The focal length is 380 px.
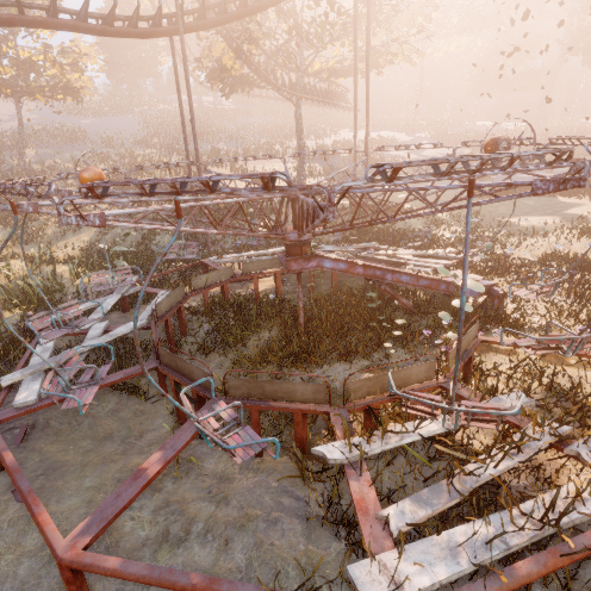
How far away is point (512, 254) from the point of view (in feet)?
45.8

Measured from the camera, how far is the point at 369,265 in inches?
340

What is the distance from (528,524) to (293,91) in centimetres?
2947

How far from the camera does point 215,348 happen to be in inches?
366

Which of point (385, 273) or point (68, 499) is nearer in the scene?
point (68, 499)

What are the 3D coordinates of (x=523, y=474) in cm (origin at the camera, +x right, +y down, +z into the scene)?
(303, 240, 535)

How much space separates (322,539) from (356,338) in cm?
439

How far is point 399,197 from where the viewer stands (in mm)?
24747

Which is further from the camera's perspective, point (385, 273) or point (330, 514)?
point (385, 273)

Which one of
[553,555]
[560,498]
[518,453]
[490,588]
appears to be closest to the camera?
[490,588]

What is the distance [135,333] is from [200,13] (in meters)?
15.8

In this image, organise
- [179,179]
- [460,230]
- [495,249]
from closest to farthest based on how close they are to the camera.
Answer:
[179,179] → [495,249] → [460,230]

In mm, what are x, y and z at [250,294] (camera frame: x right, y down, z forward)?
(-1375, -25, 11391)

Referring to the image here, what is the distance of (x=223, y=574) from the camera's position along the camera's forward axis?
166 inches

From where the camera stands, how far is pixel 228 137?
160ft

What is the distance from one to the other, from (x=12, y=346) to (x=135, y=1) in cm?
6850

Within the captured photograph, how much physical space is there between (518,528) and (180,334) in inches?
309

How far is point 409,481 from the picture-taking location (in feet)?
17.0

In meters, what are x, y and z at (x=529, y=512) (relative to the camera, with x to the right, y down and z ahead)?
(2.13, 1.99, 3.67)

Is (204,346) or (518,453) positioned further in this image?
(204,346)

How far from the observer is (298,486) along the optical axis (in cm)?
513

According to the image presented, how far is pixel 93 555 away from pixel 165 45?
82.3 m

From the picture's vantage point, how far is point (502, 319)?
905cm
